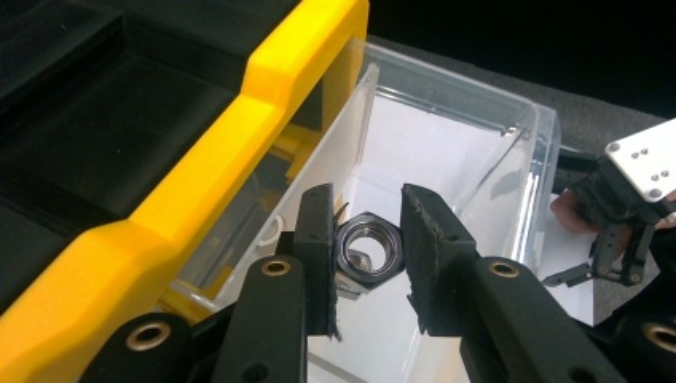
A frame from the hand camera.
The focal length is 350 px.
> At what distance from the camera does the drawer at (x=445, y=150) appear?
Roughly 6.7 inches
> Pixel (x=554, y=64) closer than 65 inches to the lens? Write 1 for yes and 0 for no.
1
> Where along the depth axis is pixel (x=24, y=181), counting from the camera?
Roughly 3.3 inches
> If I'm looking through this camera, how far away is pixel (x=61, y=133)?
Roughly 3.8 inches
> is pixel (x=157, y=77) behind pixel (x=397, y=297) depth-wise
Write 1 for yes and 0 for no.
0
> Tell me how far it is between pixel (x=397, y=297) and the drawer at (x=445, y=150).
Roughly 10.0 inches
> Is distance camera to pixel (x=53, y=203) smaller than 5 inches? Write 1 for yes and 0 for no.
1
